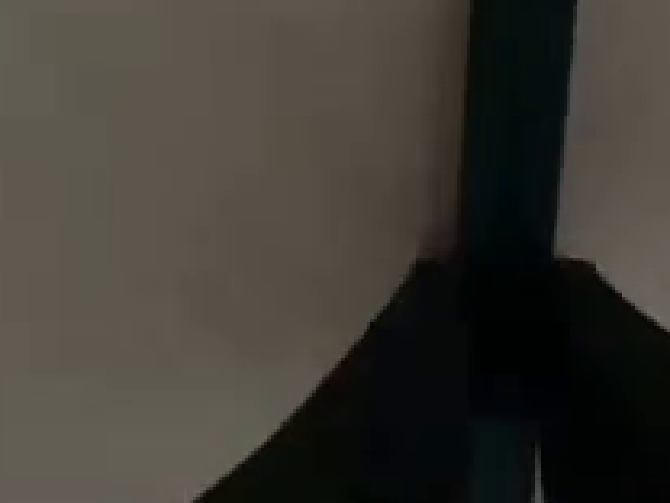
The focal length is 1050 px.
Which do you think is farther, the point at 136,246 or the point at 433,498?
the point at 136,246

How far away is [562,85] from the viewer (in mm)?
100

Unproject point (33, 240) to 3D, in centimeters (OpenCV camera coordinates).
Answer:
(-2.9, -0.1, 10.6)

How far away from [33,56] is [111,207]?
16 millimetres

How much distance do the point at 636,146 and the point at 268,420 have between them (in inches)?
1.94

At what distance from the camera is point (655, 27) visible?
0.346 ft

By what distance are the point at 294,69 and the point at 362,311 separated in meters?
0.03

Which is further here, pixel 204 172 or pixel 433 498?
pixel 204 172

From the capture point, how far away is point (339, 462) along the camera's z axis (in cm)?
6.7

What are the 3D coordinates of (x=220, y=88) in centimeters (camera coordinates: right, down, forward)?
(-1.1, -1.6, 10.3)

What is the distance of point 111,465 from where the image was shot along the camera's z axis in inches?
4.52

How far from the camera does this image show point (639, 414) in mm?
71

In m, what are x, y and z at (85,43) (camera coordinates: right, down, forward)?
(-0.024, -0.020, 0.100)

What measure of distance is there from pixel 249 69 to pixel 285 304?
0.082ft

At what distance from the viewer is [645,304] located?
11.6 centimetres

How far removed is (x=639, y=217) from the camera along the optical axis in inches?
4.42

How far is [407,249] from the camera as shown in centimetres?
11.0

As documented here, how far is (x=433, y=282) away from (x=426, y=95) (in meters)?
0.02

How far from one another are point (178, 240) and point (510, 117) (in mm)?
36

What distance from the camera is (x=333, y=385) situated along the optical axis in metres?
0.08
